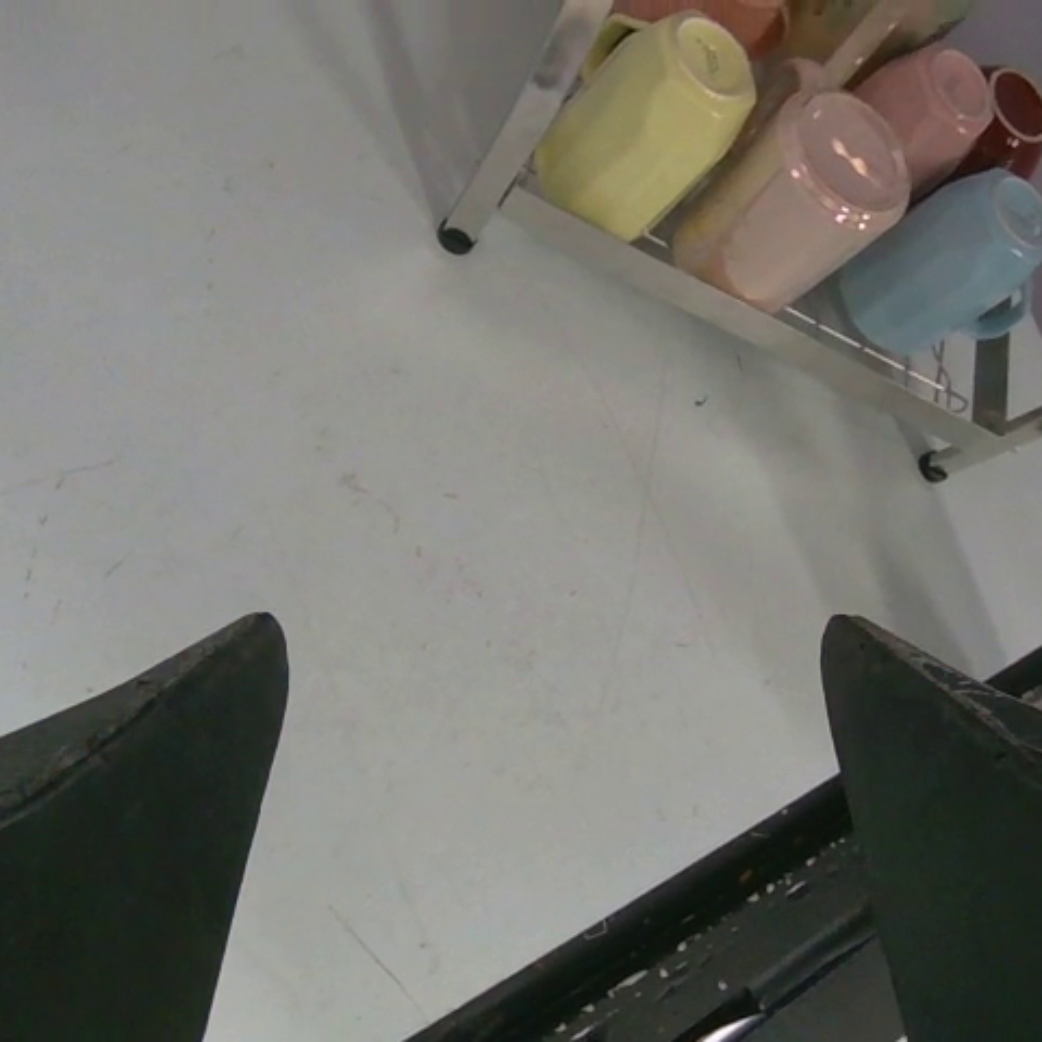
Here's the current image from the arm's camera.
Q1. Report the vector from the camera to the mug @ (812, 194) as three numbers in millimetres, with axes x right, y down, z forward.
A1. (129, -167, 471)

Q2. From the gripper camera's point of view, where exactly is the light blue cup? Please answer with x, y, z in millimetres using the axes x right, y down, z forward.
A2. (225, -147, 566)

